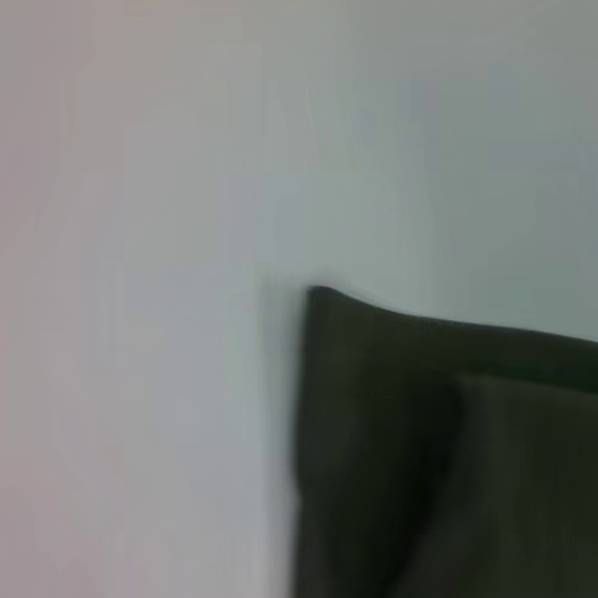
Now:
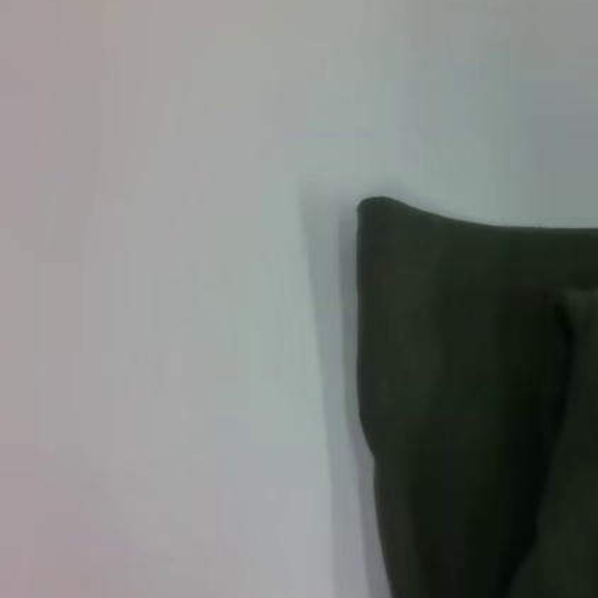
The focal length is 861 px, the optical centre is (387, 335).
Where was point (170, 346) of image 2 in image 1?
[136, 390]
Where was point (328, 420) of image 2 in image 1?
[257, 460]
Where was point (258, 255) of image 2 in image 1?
[213, 322]
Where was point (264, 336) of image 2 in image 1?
[212, 388]
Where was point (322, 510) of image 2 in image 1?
[245, 533]
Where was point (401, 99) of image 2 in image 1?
[340, 206]
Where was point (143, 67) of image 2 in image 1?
[135, 162]
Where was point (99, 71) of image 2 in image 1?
[99, 162]
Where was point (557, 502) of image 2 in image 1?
[433, 541]
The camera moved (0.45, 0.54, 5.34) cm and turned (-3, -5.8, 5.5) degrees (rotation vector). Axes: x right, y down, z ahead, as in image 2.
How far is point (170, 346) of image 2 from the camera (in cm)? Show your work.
Same point in image 1: (136, 390)
Lens distortion: small
Without the rotation = (136, 390) rotated by (3, 5.8, -5.5) degrees = (233, 363)
Shift in x = 233 - 170 = 63 px
Pixels from centre = 233 - 387 = -154 px
Depth = (focal length * move right - pixels from centre * move ahead) / shift = (861 * 0.45 - (-154) * 5.34) / 63 = (387.45 - (-822.36)) / 63 = 1209.81 / 63 = 19.2 cm
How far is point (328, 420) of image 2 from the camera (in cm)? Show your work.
Same point in image 1: (257, 460)
Lens distortion: small
Without the rotation = (257, 460) rotated by (3, 5.8, -5.5) degrees = (356, 421)
Shift in x = 356 - 328 = 28 px
Pixels from centre = 356 - 387 = -31 px
Depth = (focal length * move right - pixels from centre * move ahead) / shift = (861 * 0.45 - (-31) * 5.34) / 28 = (387.45 - (-165.54)) / 28 = 552.99 / 28 = 19.7 cm
